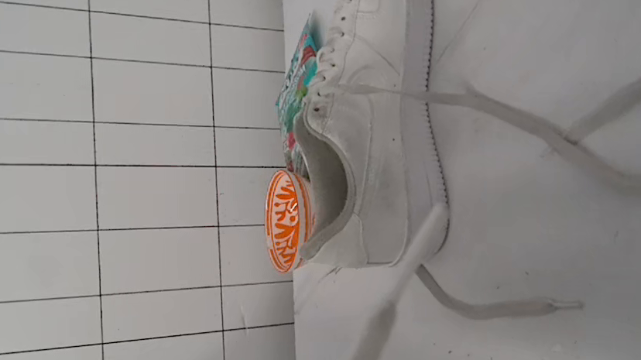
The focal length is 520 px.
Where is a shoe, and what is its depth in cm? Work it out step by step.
Pixel: (363, 135)
Edges: (305, 98), (425, 92)
Size in pixels = √((425 - 305)² + (98 - 92)²) = 120 px
True size ≈ 9.3 cm
Depth = focal length × true size / size in pixels = 520 × 9.3 / 120 = 40.3 cm
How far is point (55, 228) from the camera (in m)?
0.687
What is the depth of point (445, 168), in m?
0.425
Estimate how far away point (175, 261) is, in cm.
74.0
